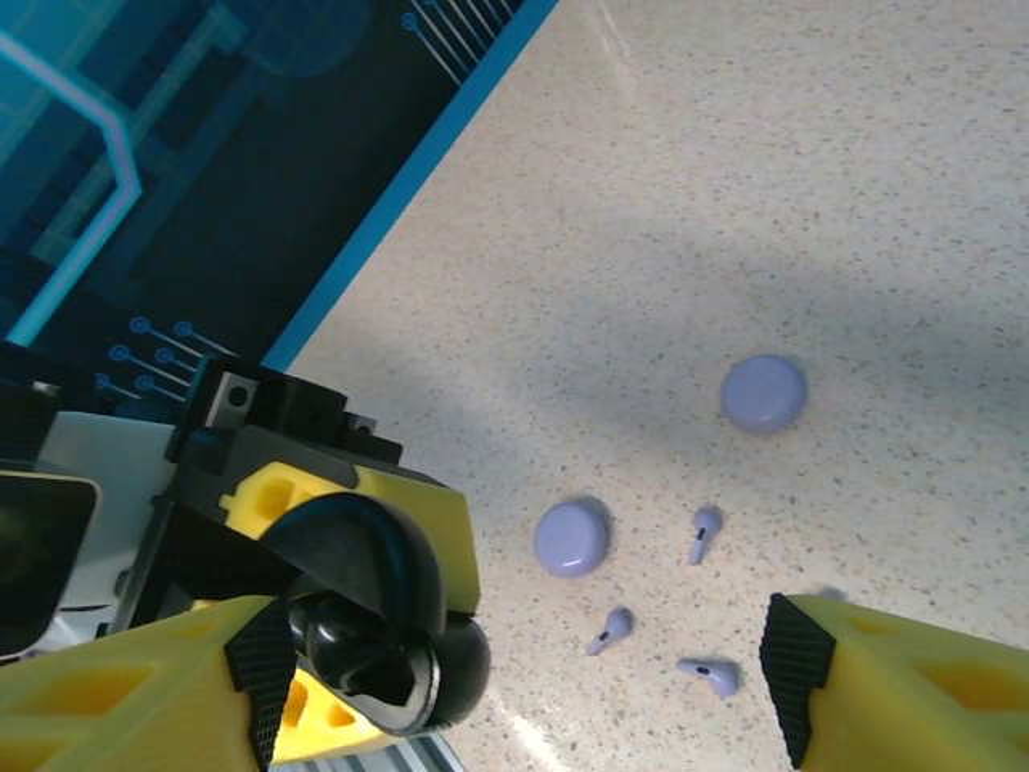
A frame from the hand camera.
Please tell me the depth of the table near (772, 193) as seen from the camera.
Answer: 456 millimeters.
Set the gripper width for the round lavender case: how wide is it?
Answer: 49 millimeters.
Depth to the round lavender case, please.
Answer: 405 millimeters.
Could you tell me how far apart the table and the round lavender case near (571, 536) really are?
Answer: 286 millimeters.
